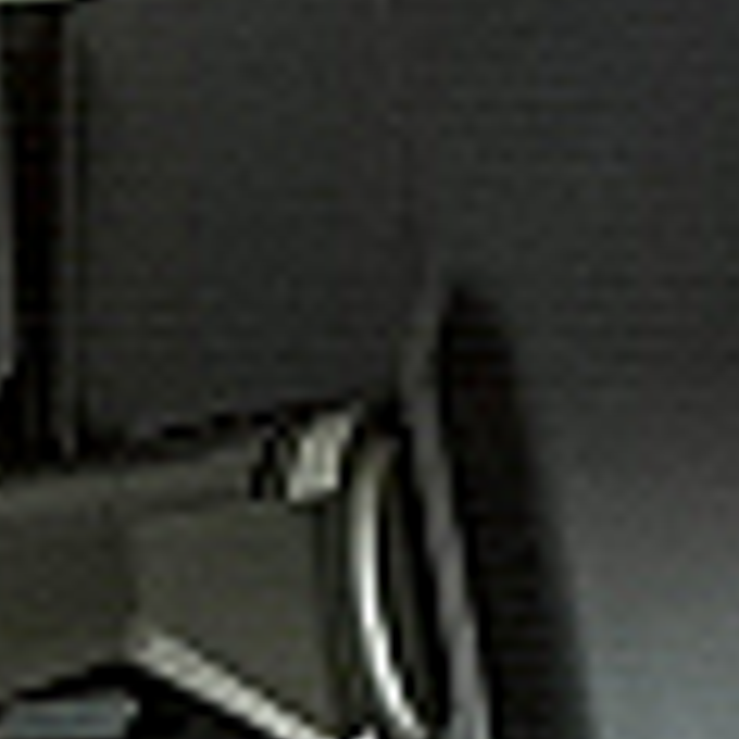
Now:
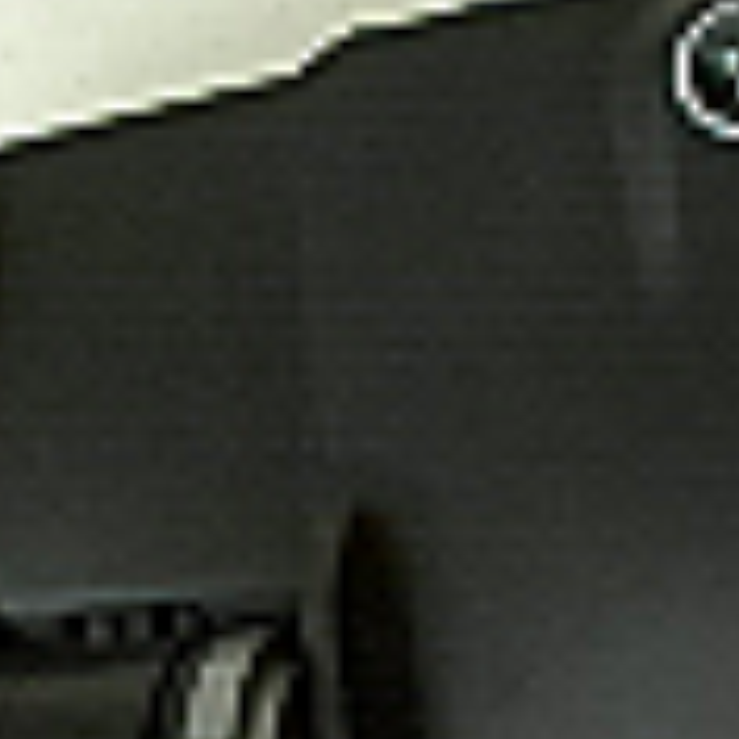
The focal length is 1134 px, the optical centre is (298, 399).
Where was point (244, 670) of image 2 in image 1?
[344, 441]
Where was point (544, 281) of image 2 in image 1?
[639, 43]
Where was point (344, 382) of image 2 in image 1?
[436, 166]
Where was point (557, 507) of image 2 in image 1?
[661, 271]
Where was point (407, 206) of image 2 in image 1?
out of view
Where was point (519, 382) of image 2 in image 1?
[617, 148]
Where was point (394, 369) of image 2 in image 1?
[486, 148]
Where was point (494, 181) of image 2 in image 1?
out of view
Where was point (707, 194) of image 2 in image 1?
out of view
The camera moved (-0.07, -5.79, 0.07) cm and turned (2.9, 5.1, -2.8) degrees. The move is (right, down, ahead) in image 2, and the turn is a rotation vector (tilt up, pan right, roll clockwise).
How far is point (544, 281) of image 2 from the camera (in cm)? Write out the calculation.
Same point in image 1: (639, 43)
Lens distortion: small
Corrected for the turn = (639, 43) rotated by (-2.9, -5.1, 2.8) degrees = (542, 126)
Shift in y = 126 − 281 = -155 px
Pixels from centre = 126 − 399 = -273 px
Depth = (focal length × move down − pixels from centre × move ahead) ÷ shift = (1134 × (-5.79) − (-273) × 0.07) ÷ (-155) = (-6565.86 − (-19.11)) ÷ (-155) = -6546.75 ÷ (-155) = 42.2 cm
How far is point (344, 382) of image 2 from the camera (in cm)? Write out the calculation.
Same point in image 1: (436, 166)
Lens distortion: small
Corrected for the turn = (436, 166) rotated by (-2.9, -5.1, 2.8) degrees = (343, 231)
Shift in y = 231 − 382 = -151 px
Pixels from centre = 231 − 399 = -168 px
Depth = (focal length × move down − pixels from centre × move ahead) ÷ shift = (1134 × (-5.79) − (-168) × 0.07) ÷ (-151) = (-6565.86 − (-11.76)) ÷ (-151) = -6554.1 ÷ (-151) = 43.4 cm
